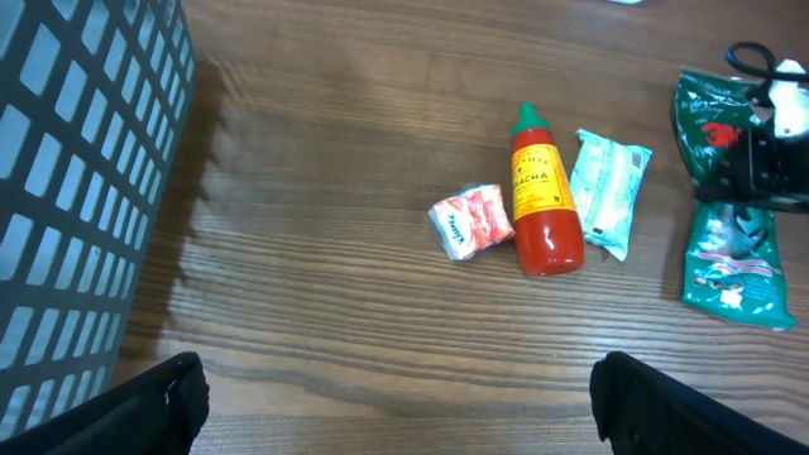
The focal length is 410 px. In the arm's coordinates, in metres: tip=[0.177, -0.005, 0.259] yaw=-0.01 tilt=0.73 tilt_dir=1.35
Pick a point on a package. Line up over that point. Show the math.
Package: pixel (611, 163)
Where the gripper would land: (345, 344)
Gap right in the image ~ 0.258 m
Gap up in the image ~ 0.179 m
Image right, in the arm's axes = (cos(yaw), sin(yaw)) = (cos(-0.01), sin(-0.01)) = (1.000, -0.010)
Image up, in the arm's axes = (-sin(yaw), cos(yaw)) = (0.010, 1.000)
Move = gap right * image right + gap up * image up = 0.258 * (1.000, -0.010) + 0.179 * (0.010, 1.000) = (0.260, 0.176) m
Target = tip + move = (0.177, -0.005) + (0.260, 0.176) = (0.437, 0.171) m
Distance to move = sqrt(0.260**2 + 0.176**2) = 0.314 m
Already lined up (within 0.02 m)? 0.314 >= 0.02, so no
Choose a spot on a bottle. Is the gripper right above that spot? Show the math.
Bottle: pixel (546, 216)
Where the gripper would land: (345, 344)
Gap right in the image ~ 0.170 m
Gap up in the image ~ 0.111 m
Image right, in the arm's axes = (cos(yaw), sin(yaw)) = (cos(-0.01), sin(-0.01)) = (1.000, -0.010)
Image up, in the arm's axes = (-sin(yaw), cos(yaw)) = (0.010, 1.000)
Move = gap right * image right + gap up * image up = 0.170 * (1.000, -0.010) + 0.111 * (0.010, 1.000) = (0.171, 0.109) m
Target = tip + move = (0.177, -0.005) + (0.171, 0.109) = (0.348, 0.104) m
Distance to move = sqrt(0.171**2 + 0.109**2) = 0.203 m
Lined up (within 0.02 m)? 0.203 >= 0.02, so no
